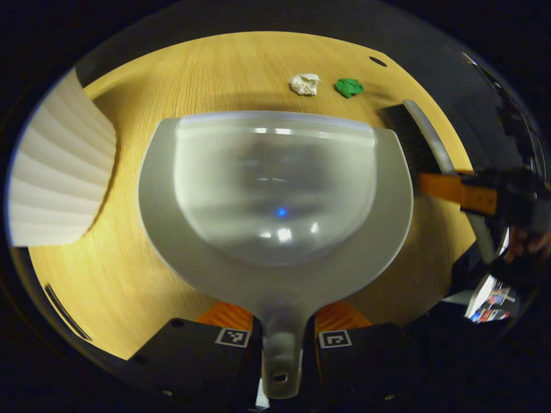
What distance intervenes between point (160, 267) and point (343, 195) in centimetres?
18.5

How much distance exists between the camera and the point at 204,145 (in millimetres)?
150

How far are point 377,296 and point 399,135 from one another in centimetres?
24.9

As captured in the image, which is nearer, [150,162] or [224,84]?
[150,162]

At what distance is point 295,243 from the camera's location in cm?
14.7

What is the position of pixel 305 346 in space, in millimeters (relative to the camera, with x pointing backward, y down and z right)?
(-63, 76, 14)

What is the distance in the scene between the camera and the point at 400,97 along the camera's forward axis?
0.231 metres

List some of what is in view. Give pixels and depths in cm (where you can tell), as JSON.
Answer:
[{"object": "white ribbed garbage bin", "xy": [59, 172]}, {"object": "green paper ball", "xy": [349, 86], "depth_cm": 18.8}, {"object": "crumpled white paper ball", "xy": [306, 84], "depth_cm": 18.1}, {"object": "wooden desktop", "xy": [144, 269], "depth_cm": 13.5}, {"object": "grey dustpan", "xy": [276, 195], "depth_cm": 15.3}, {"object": "broom", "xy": [426, 143]}]

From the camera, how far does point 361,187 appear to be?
0.510ft

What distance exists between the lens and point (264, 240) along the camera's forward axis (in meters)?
0.146

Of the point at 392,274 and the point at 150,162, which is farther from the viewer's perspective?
the point at 392,274

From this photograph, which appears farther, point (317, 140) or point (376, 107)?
point (376, 107)

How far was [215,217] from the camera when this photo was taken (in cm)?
14.6

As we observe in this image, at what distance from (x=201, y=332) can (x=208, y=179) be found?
0.131 m

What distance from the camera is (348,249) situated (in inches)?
5.43

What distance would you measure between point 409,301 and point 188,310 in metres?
0.271

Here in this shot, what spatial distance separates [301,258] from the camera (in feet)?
0.471

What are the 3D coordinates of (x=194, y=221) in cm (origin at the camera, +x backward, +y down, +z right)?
(-14.3, 1.4, -6.8)
